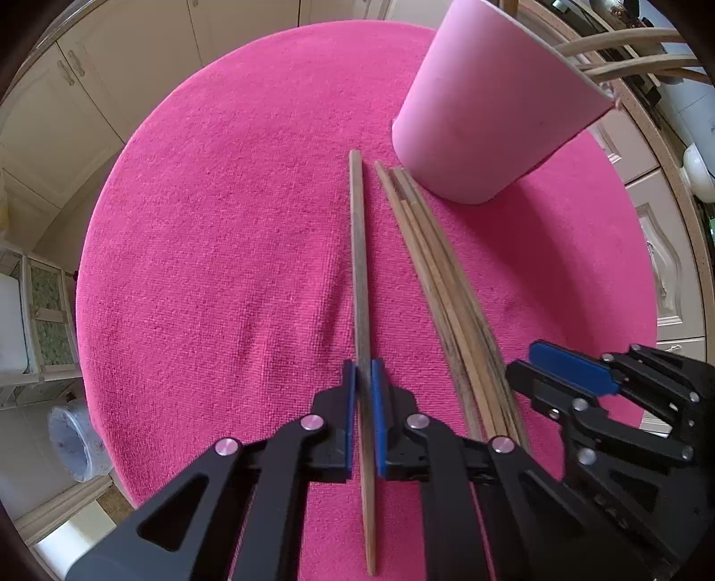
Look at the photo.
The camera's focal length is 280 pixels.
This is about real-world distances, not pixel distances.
1. How far apart, point to point, are the spot at <332, 510> and the spot at <384, 212>? No need to be exact. Reply in plain English.
Straight-line distance, the spot at <332, 510> to the spot at <384, 212>: 6 inches.
2. How far do you reckon the spot at <256, 245> is from the spot at <435, 414>? No need to be exact. Answer in a sentence.
The real-world distance between the spot at <256, 245> and the spot at <435, 414> is approximately 5 inches.
3. Find the distance between the spot at <332, 510> and the camera. No need to be exact. Answer in a sentence.
From the viewpoint of this photo, the spot at <332, 510> is 4 inches away.
4. please estimate depth for the spot at <384, 212>
No need to be exact. Answer in a sentence.
The estimated depth of the spot at <384, 212> from the camera is 5 inches.
